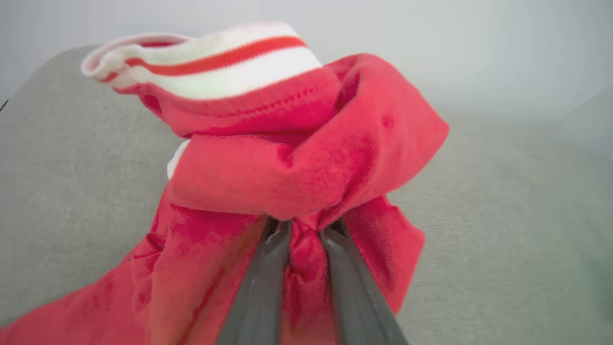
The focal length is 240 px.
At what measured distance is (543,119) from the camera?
562 mm

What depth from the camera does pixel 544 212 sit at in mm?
291

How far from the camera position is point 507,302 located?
0.214 meters

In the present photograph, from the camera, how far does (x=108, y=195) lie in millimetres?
185

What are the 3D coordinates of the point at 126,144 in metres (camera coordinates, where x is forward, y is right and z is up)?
(0.210, -0.161, 0.019)

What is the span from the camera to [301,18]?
1.135 feet

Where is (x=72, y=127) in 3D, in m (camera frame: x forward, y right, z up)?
(0.209, -0.214, 0.035)

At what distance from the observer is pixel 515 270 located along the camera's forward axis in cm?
23.3

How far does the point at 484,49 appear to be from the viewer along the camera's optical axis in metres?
0.399

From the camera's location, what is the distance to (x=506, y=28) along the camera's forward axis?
36.7cm

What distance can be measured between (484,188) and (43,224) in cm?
43.0

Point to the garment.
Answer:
[306, 177]

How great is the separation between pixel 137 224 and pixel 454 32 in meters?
0.490

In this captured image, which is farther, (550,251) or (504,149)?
(504,149)

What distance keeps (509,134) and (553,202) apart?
121mm

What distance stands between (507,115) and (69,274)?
2.550ft

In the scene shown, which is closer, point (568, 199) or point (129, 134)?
point (129, 134)

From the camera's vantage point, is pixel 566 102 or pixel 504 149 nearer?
pixel 504 149
